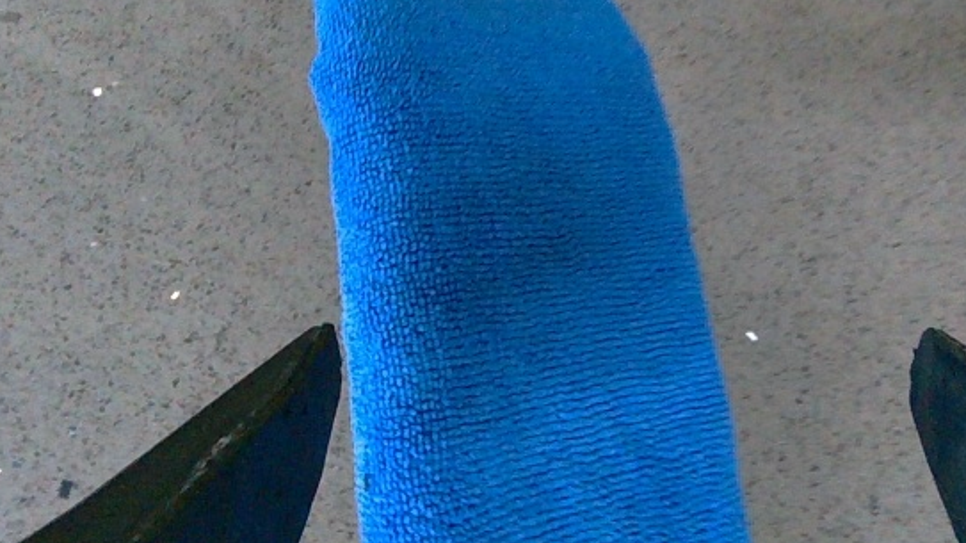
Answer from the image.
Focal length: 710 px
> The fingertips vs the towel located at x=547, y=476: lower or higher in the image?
Higher.
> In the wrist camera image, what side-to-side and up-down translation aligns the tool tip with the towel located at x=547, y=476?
Left: 0.010 m and down: 0.061 m.
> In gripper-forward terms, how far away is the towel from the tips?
0.029 m.
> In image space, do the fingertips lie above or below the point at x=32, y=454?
Above.
